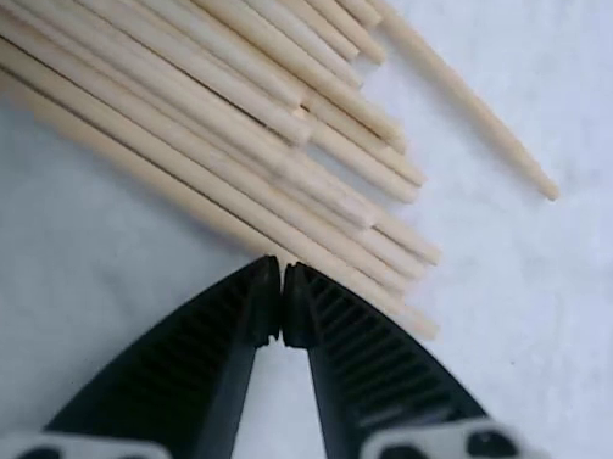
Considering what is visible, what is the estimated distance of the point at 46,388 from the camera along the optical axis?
13.2 cm

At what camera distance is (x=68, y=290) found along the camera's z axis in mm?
133

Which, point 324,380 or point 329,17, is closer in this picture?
point 324,380

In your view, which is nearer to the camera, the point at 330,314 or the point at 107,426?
the point at 107,426

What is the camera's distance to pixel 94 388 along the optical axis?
90 millimetres

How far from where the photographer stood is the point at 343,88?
138 millimetres

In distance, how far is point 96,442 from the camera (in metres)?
0.077

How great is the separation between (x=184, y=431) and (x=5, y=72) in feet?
0.320

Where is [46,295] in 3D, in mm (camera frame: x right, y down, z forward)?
(-62, 16, 133)

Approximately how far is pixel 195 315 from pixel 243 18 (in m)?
0.074

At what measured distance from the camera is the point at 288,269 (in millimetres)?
134

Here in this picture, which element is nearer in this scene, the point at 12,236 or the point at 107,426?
the point at 107,426

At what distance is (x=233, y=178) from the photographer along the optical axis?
13.5 cm

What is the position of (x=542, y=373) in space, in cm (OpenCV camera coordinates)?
(6.2, 3.8, 14.9)

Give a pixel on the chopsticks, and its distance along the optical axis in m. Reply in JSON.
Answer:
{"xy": [199, 76], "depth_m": 0.134}

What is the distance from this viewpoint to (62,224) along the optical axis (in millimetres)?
133

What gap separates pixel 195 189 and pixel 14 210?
4.3cm

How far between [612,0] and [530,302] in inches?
3.45
